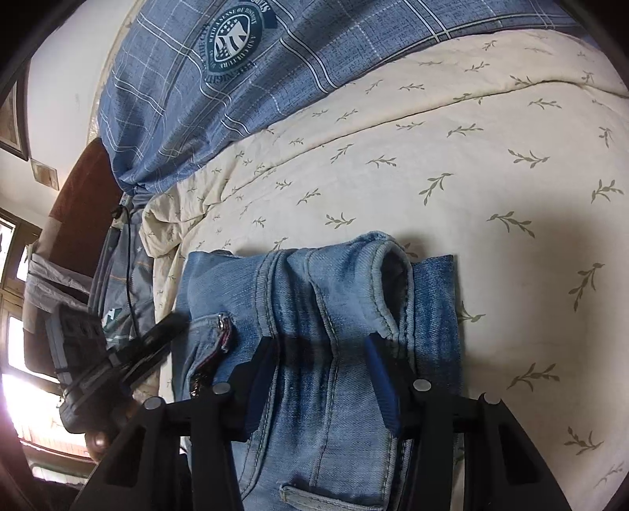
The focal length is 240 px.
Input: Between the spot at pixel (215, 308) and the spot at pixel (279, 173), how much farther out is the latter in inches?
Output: 4.3 in
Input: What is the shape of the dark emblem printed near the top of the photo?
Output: Round, like a circular badge
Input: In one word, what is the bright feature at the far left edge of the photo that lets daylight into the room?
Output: Window
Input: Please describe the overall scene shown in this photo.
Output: A folded piece of blue denim lies between black gripper fingers on cream fabric printed with small green leaf sprigs. A blue fabric with white lines and a dark emblem is spread across the top, and another black gripper device is visible at the left. Behind them, a room with brown furniture and bright windows can be seen.
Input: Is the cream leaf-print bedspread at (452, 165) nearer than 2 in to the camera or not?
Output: No
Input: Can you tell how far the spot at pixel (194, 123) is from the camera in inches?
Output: 12.2 in
